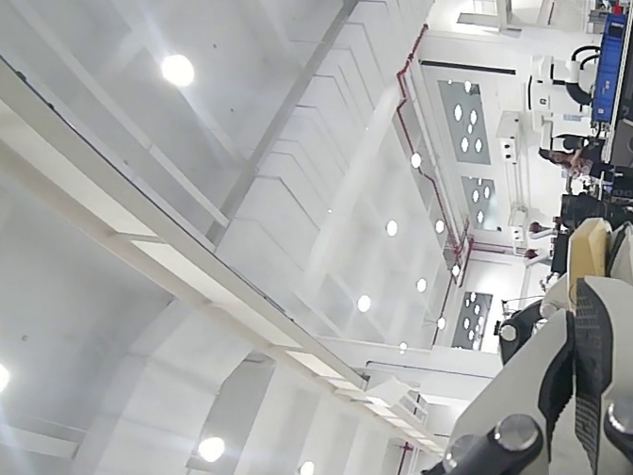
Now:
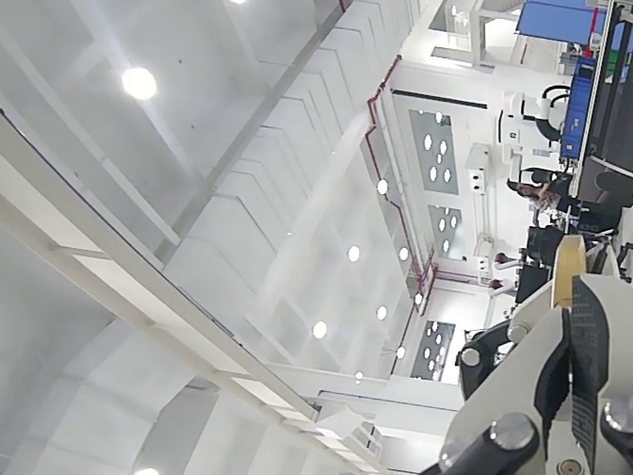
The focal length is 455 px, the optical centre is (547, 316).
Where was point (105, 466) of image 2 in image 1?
[175, 436]
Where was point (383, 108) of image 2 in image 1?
[413, 80]
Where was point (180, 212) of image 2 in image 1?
[226, 194]
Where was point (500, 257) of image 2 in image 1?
[534, 226]
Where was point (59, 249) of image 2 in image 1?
[117, 235]
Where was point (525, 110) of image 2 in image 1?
[554, 74]
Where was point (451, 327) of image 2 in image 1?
[489, 297]
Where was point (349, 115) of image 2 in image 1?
[380, 89]
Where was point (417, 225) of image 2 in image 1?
[451, 197]
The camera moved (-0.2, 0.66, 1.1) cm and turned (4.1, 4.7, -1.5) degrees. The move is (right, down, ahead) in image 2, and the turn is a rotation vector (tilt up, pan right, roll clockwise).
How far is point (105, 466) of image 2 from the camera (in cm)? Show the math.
Same point in image 1: (175, 436)
Lens distortion: too large to triangulate
Depth by eye ≈ 260.8 cm
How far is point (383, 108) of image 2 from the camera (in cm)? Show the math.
Same point in image 1: (413, 80)
Lens distortion: too large to triangulate
Depth by eye ≈ 504.1 cm
